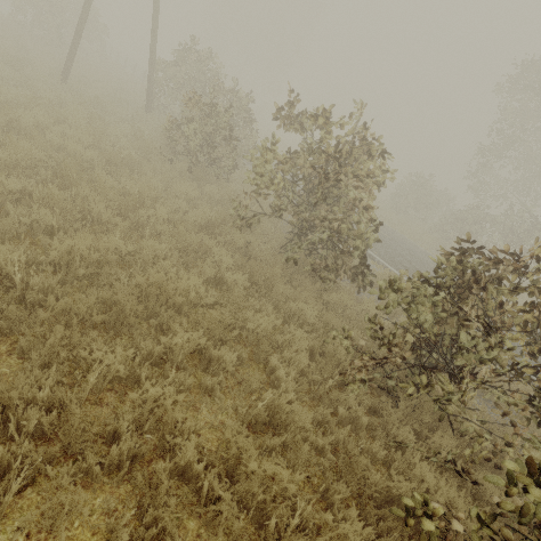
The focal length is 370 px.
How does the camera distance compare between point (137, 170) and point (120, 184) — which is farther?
point (137, 170)

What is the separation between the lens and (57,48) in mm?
21606

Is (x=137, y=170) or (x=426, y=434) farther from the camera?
(x=137, y=170)

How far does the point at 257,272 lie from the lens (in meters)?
6.84

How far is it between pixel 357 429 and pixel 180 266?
12.2 ft

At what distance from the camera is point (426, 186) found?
27.5 m

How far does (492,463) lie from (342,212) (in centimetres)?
495

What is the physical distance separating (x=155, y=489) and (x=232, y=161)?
33.7ft

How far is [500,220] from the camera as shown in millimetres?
22762

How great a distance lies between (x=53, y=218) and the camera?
5.37 m

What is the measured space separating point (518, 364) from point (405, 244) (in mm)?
13648

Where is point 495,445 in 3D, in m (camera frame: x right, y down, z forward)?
(2.97, 2.34, 4.93)

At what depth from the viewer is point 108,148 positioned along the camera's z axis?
32.3ft

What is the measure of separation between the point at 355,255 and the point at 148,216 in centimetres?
432

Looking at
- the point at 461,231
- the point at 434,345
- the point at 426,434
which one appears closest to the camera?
the point at 434,345

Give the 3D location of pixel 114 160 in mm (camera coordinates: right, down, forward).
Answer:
(-3736, -2597, 8639)

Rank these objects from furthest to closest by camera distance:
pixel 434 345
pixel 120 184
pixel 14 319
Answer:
pixel 120 184, pixel 434 345, pixel 14 319

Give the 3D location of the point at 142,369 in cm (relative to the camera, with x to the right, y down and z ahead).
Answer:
(-137, 106, 372)

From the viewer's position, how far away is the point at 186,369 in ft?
14.2

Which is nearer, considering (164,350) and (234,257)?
(164,350)

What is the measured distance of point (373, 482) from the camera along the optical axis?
397cm

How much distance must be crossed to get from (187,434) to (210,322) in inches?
57.5
